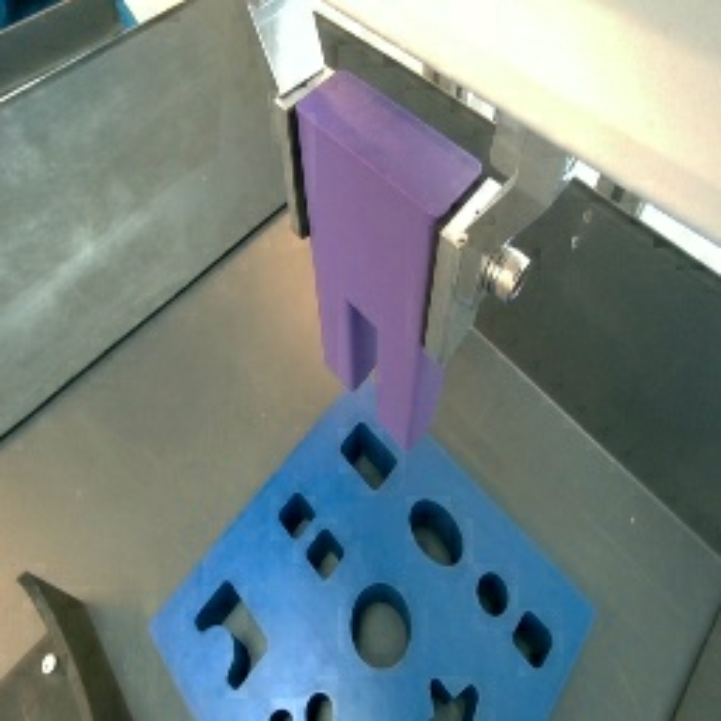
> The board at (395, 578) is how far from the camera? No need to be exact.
approx. 0.32 metres
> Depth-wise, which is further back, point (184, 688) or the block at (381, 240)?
point (184, 688)
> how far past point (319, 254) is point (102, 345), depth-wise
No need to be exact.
approx. 0.32 metres
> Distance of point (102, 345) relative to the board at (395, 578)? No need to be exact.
approx. 0.37 metres
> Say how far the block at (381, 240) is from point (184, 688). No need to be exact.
approx. 0.29 metres
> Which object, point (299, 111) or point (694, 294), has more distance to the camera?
point (694, 294)
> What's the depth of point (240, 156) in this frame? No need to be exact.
approx. 0.54 metres
